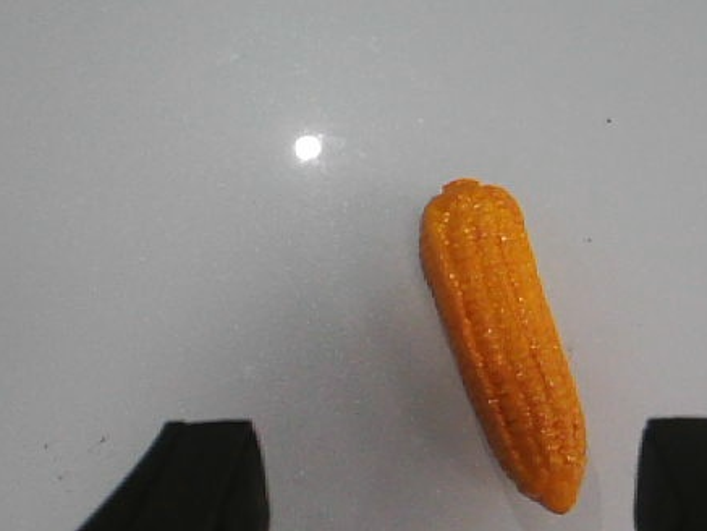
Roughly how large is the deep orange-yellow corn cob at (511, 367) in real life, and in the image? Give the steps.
Actual size ≈ 13.7 cm
Edges: (454, 181), (556, 512)
Apparent size = √((556 − 454)² + (512 − 181)²) = 346 px
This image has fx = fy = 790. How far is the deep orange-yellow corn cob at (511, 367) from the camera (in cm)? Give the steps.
Distance from the camera = focal length × actual size ÷ apparent size = 790 × 13.7 ÷ 346 = 31.3 cm
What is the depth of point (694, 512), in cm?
9.2
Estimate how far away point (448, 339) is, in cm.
32.3
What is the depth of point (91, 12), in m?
0.422
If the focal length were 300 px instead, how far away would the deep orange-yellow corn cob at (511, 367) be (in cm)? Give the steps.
Distance from the camera = focal length × actual size ÷ apparent size = 300 × 13.7 ÷ 346 = 11.9 cm
